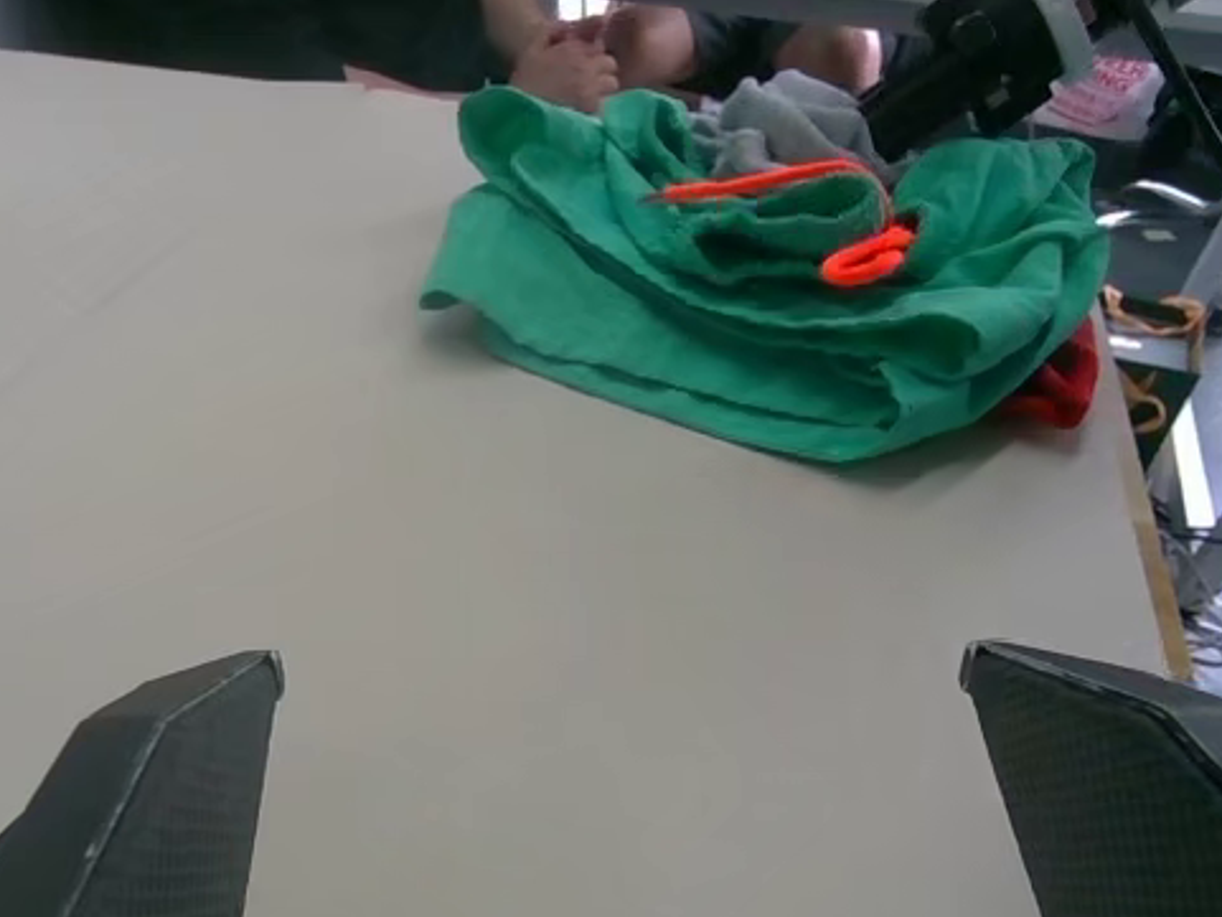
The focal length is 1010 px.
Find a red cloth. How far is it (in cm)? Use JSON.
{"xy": [1058, 394], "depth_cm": 34.6}
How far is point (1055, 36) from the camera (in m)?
0.399
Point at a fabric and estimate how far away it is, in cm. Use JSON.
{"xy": [697, 318], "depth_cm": 37.7}
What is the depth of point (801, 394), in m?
0.353
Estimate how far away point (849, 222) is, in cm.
34.8
